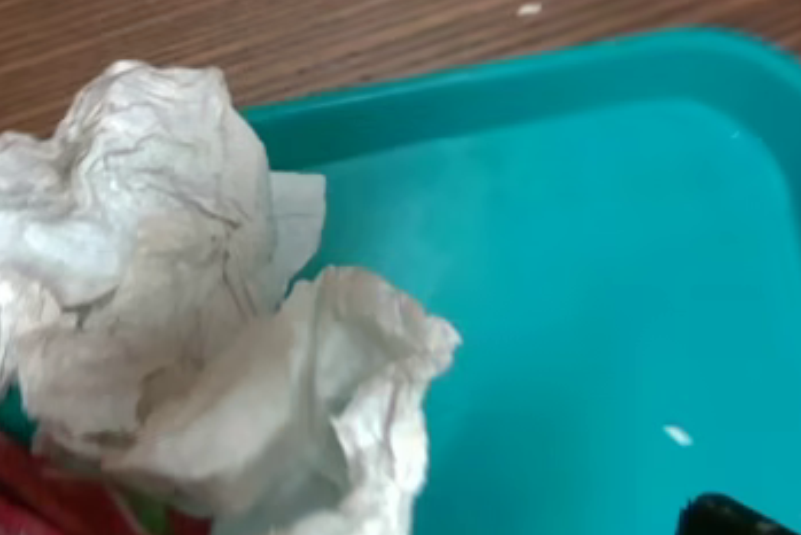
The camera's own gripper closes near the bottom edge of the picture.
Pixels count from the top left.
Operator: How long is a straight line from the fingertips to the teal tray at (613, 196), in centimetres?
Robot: Approximately 13.8 cm.
